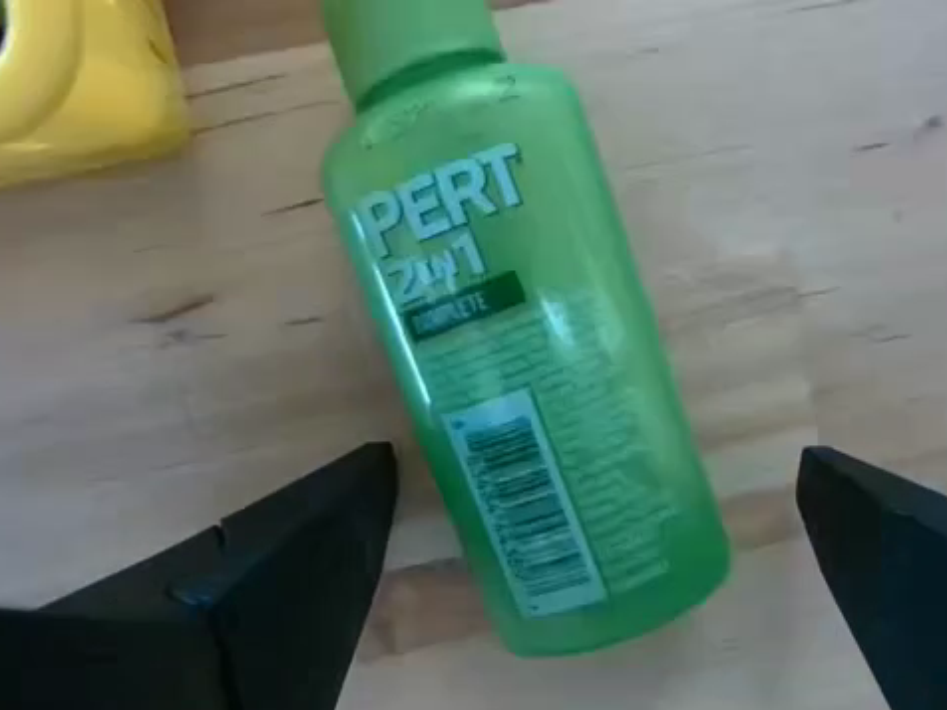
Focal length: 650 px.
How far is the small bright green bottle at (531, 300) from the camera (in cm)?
9.4
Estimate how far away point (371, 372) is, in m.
0.111
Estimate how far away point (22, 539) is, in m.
0.110
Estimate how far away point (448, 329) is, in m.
0.087
